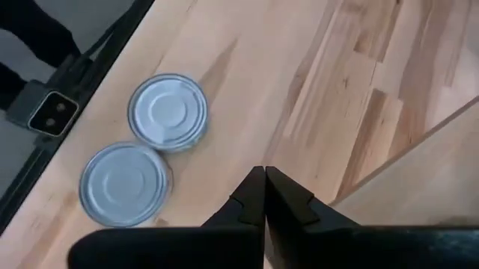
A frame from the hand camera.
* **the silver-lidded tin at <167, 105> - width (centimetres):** 8.5
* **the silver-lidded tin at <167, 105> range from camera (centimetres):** 26.3
